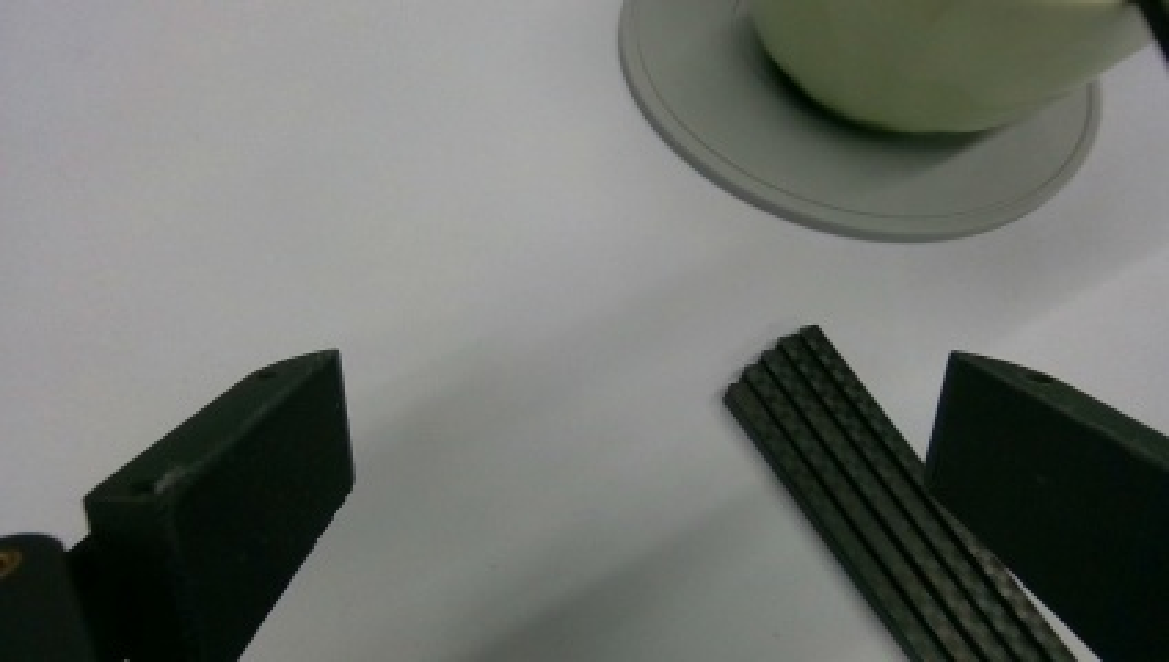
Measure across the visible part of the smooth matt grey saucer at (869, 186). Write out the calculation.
True span ≈ 13.7 cm
Opposite edges: (627, 79), (1064, 181)
Span in the image = √((1064 - 627)² + (181 - 79)²) = 449 px
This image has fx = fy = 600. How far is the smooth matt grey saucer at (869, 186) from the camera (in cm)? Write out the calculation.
Distance = focal length × true span / span in the image = 600 × 13.7 / 449 = 18.3 cm
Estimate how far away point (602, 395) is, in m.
0.151
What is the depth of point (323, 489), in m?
0.078
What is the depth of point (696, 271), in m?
0.168
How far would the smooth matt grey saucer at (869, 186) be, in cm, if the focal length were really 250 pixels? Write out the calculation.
Distance = focal length × true span / span in the image = 250 × 13.7 / 449 = 7.6 cm
